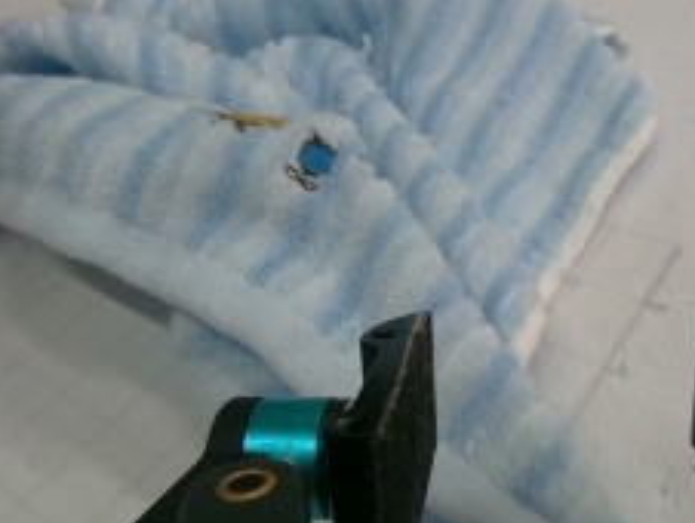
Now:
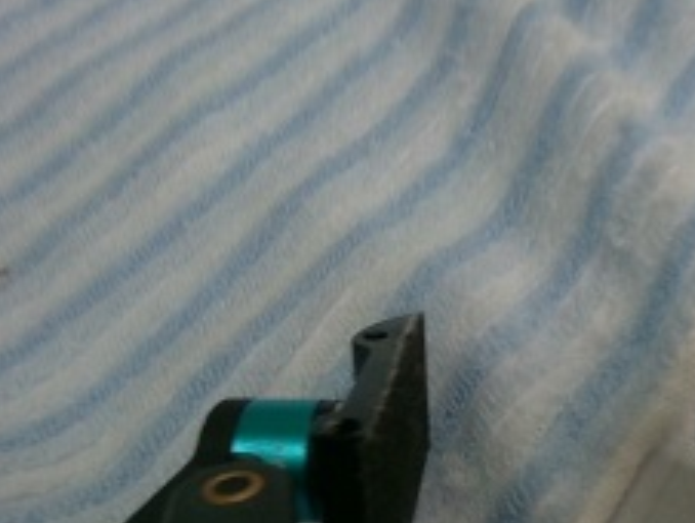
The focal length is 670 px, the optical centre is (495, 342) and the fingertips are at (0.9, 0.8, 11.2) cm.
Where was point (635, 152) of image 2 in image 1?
[457, 239]
